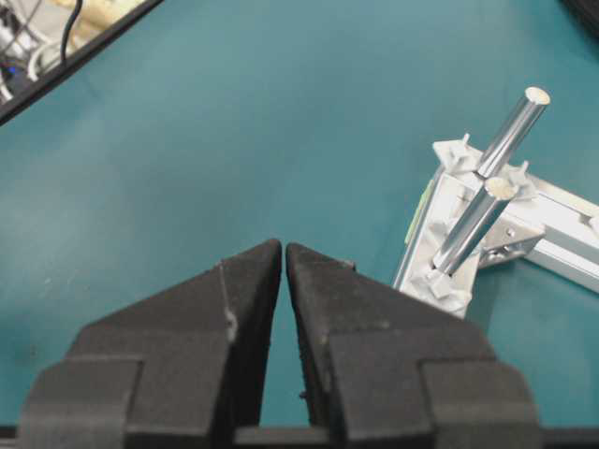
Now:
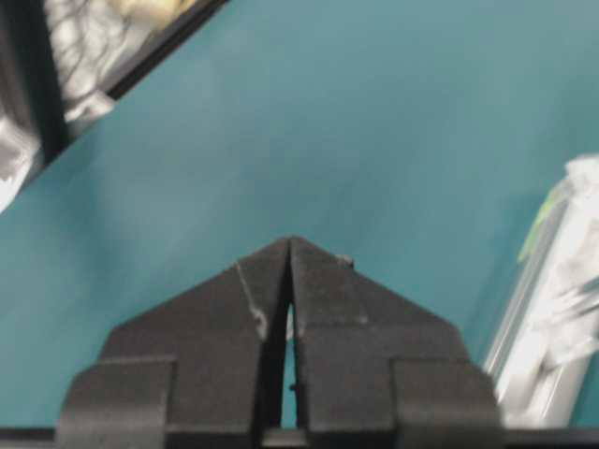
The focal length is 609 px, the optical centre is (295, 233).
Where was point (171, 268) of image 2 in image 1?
[55, 272]
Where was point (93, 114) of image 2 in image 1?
out of view
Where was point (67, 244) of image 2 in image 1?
out of view
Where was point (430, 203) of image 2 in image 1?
[312, 200]
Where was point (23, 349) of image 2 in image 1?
out of view
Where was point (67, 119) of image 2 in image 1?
out of view
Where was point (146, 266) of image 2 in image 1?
[29, 272]
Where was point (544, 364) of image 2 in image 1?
hidden
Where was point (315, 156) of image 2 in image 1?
[199, 168]
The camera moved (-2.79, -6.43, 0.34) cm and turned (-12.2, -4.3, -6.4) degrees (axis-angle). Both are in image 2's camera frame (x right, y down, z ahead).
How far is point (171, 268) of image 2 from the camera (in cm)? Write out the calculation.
Match in image 1: (55, 272)
Lens distortion: small
Without the rotation = (55, 272) rotated by (12.2, 4.3, 6.4) degrees = (108, 118)
Disparity in y = 118 − 268 = -150 px
Pixels from centre = 118 − 233 = -115 px
Depth = (focal length × move down − pixels from centre × move ahead) / disparity = (609 × (-6.43) − (-115) × 0.34) / (-150) = (-3915.87 − (-39.1)) / (-150) = -3876.77 / (-150) = 25.8 cm
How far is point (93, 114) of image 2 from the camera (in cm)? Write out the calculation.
Match in image 1: out of view, so can't triangulate
Depth ≈ 29.7 cm
